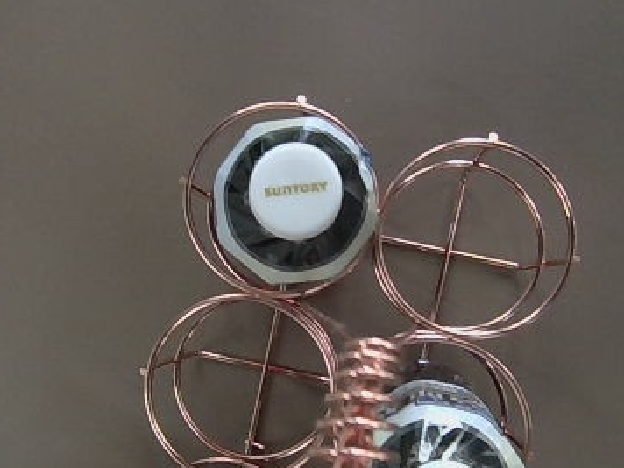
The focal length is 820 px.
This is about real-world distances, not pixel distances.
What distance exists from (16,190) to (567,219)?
1.053 feet

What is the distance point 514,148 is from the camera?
463 mm

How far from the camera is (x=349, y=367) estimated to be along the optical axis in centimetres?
27.6

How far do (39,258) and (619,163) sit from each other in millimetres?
339

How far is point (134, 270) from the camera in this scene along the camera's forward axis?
48.0 centimetres

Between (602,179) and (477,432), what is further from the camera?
(602,179)

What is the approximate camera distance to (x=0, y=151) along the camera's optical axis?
0.490 metres

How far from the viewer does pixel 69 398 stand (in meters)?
0.477

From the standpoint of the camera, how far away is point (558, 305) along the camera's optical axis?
46.3 cm

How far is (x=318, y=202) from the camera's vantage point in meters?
0.256

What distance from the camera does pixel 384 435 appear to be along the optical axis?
0.887 ft

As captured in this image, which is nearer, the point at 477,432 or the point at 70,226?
the point at 477,432

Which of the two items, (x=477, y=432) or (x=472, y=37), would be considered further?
(x=472, y=37)

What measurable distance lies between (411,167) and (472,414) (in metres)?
0.220

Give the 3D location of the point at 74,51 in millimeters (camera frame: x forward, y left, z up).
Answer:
(491, 141, 107)

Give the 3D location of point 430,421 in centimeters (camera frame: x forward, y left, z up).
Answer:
(27.2, -4.0, -6.3)

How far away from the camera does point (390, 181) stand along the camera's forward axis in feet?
1.558

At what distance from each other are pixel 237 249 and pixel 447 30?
255 mm

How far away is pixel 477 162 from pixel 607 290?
10.3 centimetres

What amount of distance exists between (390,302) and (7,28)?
0.915ft

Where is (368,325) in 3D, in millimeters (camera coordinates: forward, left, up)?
(469, -33, -53)
